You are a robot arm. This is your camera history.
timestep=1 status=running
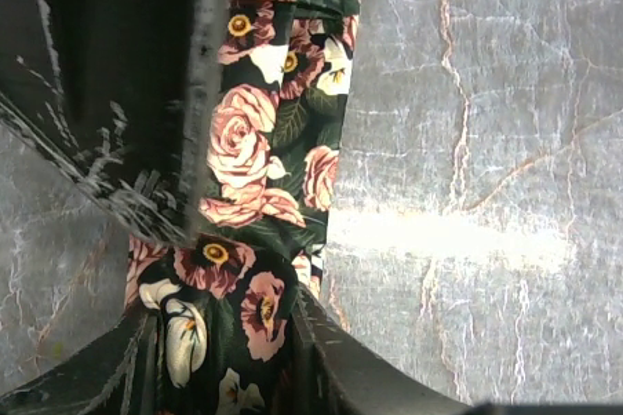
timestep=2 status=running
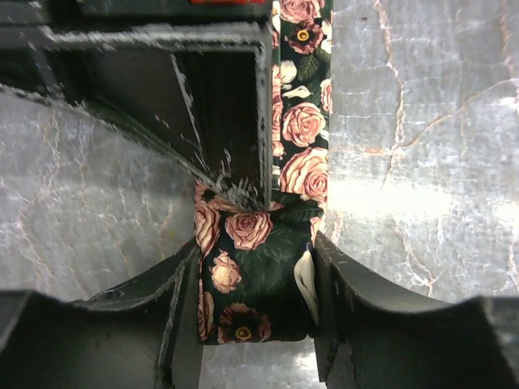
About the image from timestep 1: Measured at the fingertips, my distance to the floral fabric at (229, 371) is 3.0 cm.
